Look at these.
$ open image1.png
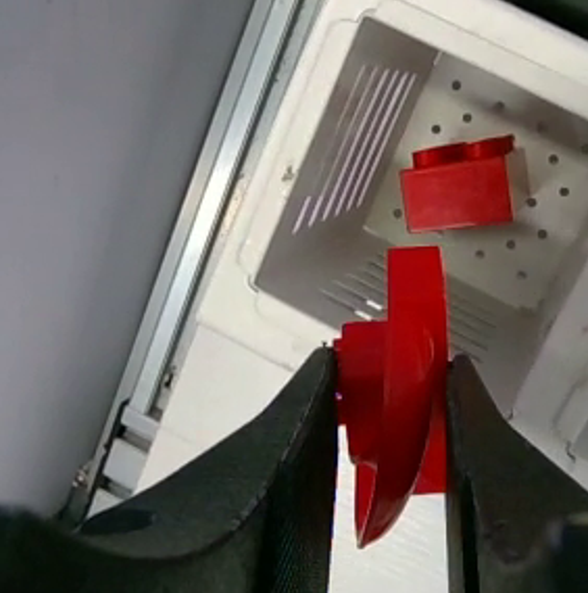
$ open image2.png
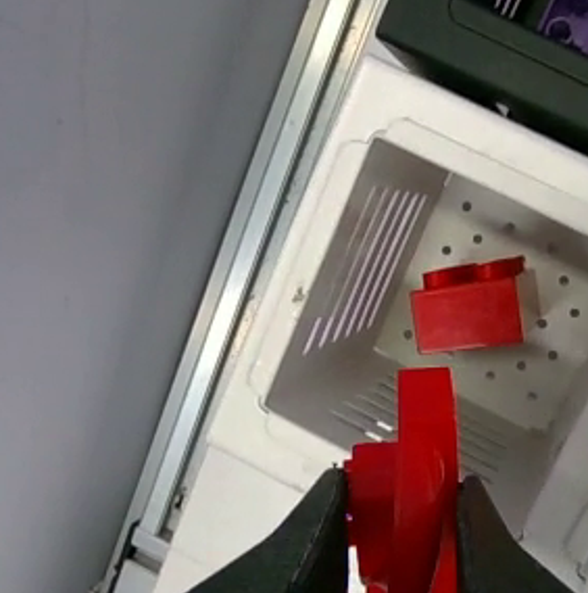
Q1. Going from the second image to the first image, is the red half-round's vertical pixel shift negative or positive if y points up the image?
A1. Positive

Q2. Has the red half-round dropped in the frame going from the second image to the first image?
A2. No

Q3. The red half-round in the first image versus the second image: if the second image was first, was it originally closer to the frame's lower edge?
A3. Yes

